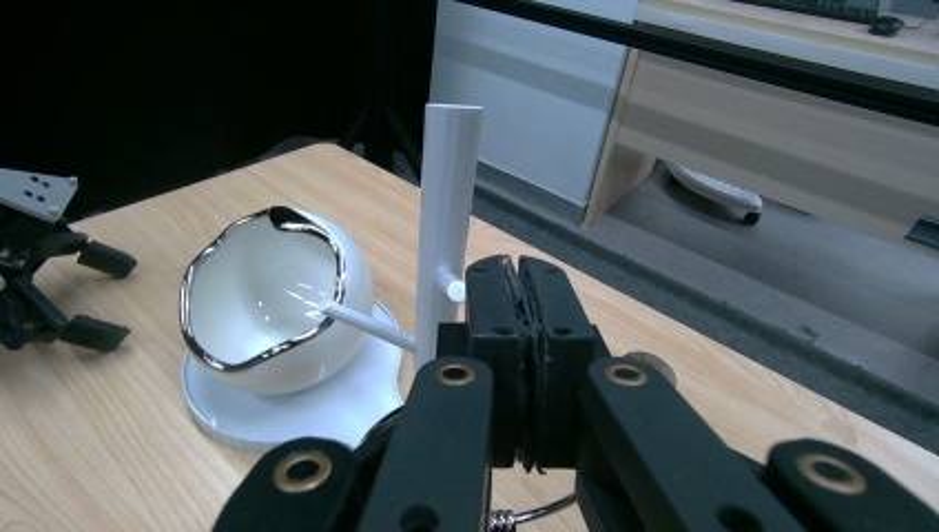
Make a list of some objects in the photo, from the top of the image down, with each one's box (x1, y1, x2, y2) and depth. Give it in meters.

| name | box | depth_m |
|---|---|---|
| black computer mouse | [868, 16, 906, 38] | 1.146 |
| white ceramic bowl | [179, 206, 374, 395] | 0.384 |
| white plate | [182, 337, 403, 452] | 0.354 |

